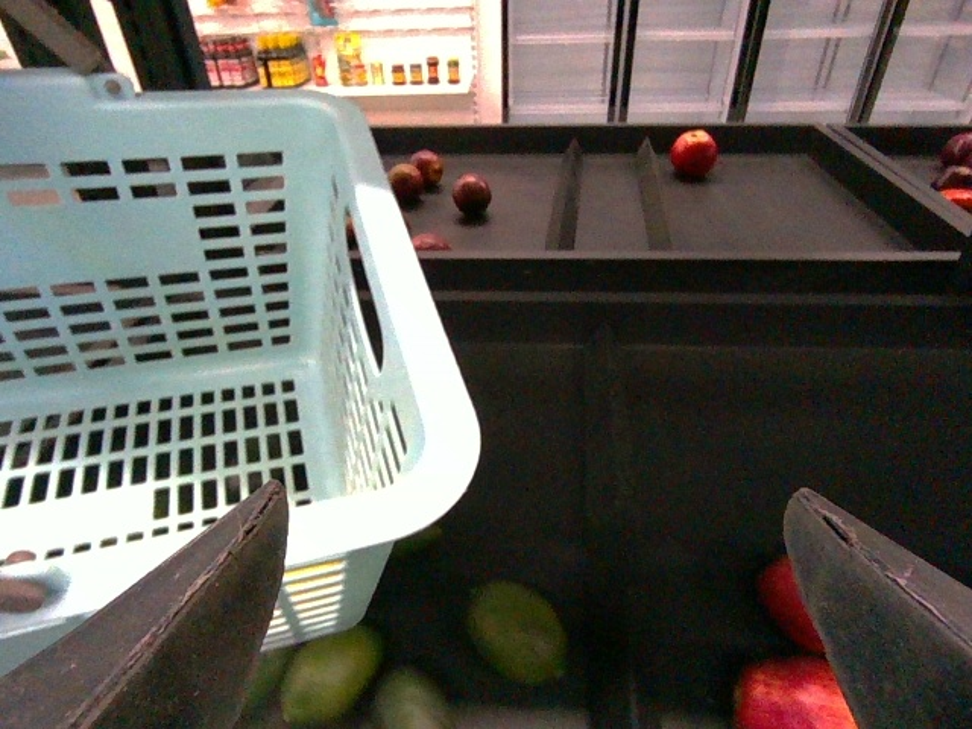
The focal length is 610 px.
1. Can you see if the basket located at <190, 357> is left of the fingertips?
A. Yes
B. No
A. Yes
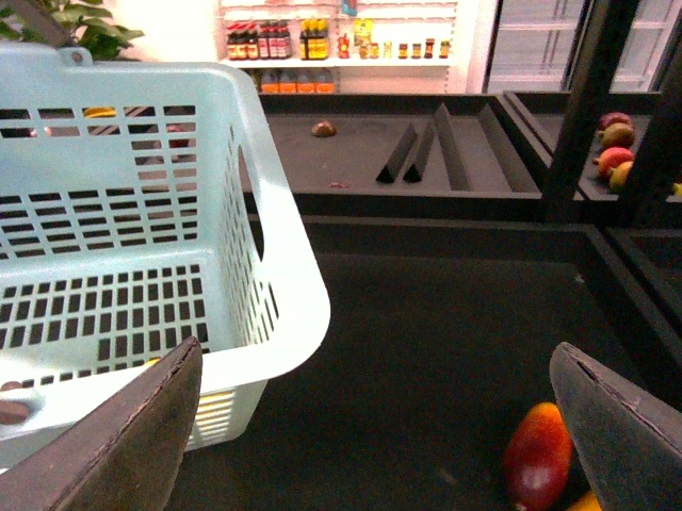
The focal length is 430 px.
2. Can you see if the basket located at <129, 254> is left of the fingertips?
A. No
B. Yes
B. Yes
